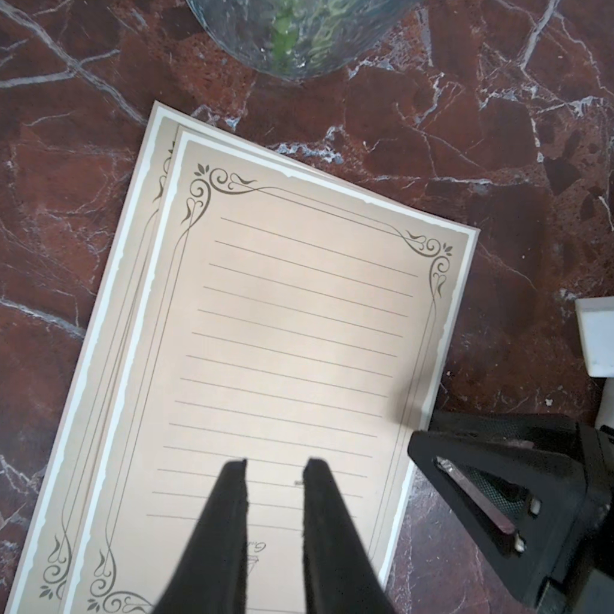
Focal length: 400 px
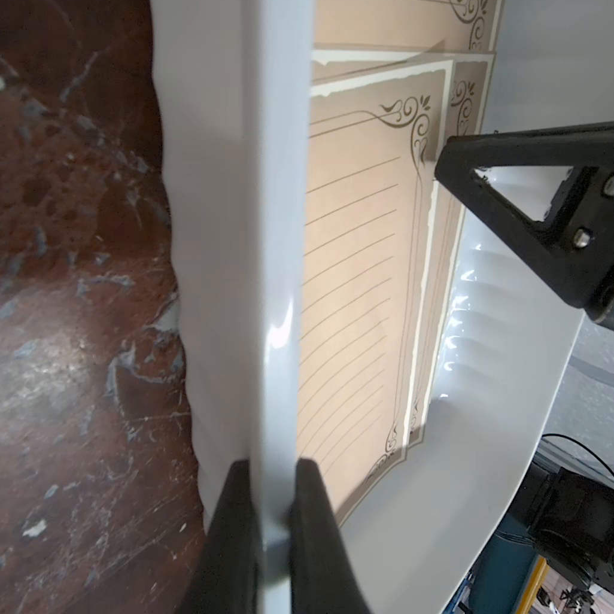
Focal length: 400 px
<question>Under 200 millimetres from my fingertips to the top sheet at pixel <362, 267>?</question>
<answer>yes</answer>
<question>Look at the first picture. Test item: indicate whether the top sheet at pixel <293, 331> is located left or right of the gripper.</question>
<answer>right</answer>
